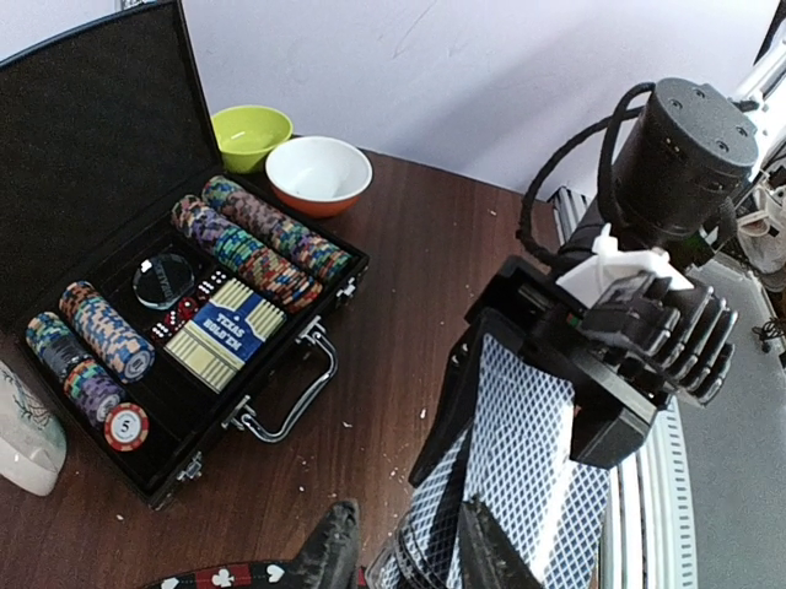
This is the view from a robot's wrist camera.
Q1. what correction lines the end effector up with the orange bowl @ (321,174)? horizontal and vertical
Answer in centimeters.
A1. Left by 10.7 cm, up by 3.2 cm.

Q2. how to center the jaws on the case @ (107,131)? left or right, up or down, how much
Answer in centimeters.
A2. Left by 28.0 cm, up by 11.1 cm.

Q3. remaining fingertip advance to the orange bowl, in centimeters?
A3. 42.2 cm.

